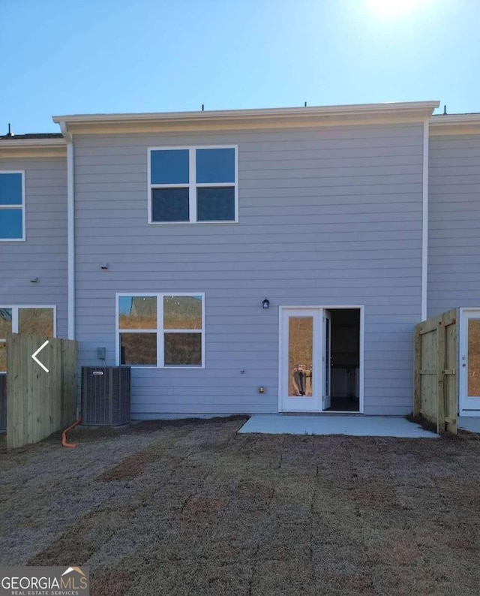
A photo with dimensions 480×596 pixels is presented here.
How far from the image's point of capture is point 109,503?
397 centimetres

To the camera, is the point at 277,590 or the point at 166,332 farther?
the point at 166,332

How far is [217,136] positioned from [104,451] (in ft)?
17.8

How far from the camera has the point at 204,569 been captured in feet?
9.13

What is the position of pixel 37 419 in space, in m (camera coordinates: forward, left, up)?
(6.70, 2.98, -1.80)

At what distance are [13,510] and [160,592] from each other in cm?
205

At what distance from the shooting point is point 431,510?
12.2 ft

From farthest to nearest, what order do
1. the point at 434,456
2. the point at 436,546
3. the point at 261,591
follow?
the point at 434,456, the point at 436,546, the point at 261,591

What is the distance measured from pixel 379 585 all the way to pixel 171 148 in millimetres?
7211

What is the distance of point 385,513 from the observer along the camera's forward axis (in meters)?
3.63

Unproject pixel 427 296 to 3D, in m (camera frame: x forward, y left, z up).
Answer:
(8.13, -3.37, 0.03)

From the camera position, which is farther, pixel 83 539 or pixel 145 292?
pixel 145 292

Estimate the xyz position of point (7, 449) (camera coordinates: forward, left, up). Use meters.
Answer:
(6.10, 3.12, -2.03)

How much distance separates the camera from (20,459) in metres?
5.61

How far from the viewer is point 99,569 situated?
2.81 m

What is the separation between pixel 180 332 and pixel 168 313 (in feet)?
1.30

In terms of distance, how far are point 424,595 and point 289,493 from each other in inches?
66.2

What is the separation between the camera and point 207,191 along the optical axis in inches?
315

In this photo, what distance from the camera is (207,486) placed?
4.31 metres

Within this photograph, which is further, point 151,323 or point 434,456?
point 151,323

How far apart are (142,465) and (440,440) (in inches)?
150

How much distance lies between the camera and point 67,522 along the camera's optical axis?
3.60 meters

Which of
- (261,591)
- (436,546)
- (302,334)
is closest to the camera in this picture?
(261,591)
